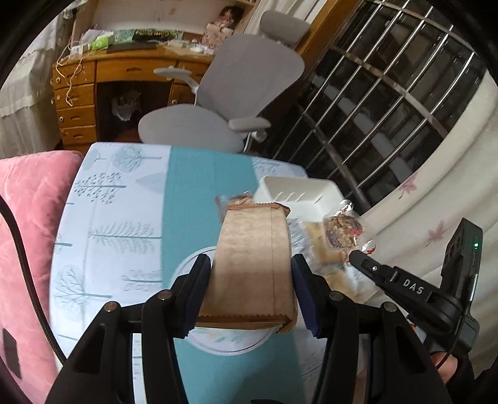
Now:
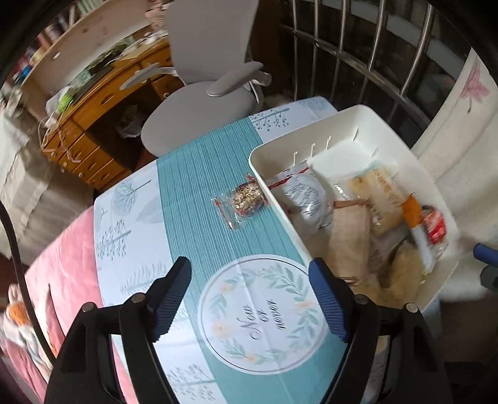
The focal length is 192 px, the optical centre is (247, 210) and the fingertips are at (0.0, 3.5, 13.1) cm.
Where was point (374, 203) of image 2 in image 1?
[323, 243]
